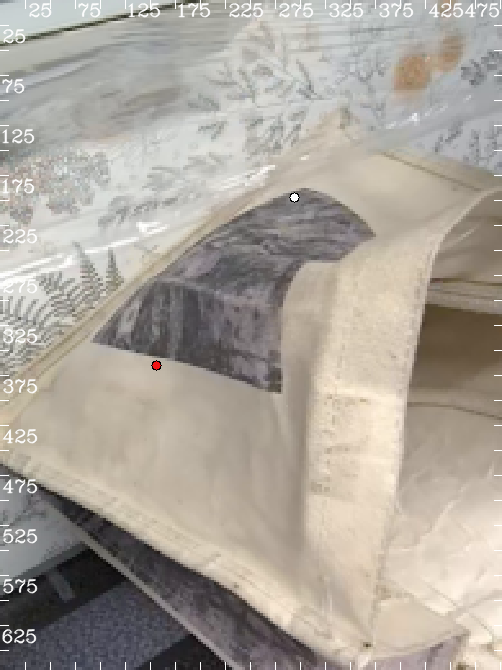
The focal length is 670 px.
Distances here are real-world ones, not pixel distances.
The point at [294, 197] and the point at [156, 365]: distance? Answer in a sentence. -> The point at [294, 197] and the point at [156, 365] are 6.2in apart.
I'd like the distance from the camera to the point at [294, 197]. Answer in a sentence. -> The point at [294, 197] sits 17.6in from the camera.
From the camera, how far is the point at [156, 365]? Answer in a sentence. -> Looking through the camera, the point at [156, 365] is about 13.9in away.
